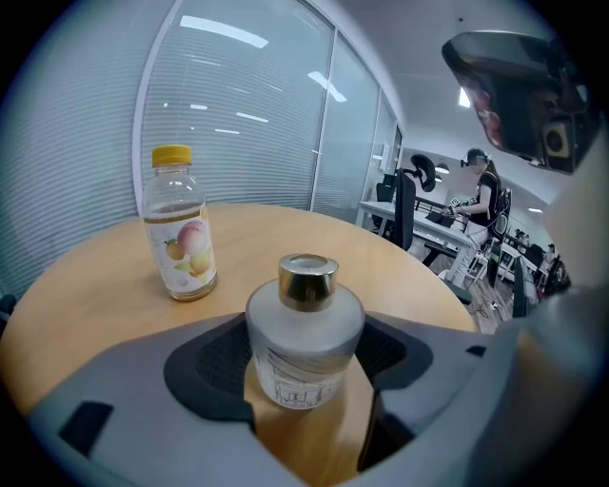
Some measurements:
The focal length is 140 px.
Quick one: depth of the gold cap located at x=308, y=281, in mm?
~57 mm
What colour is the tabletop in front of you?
Light wood brown
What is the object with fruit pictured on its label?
It is a clear drink bottle.
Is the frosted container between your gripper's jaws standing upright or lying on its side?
It is standing upright.
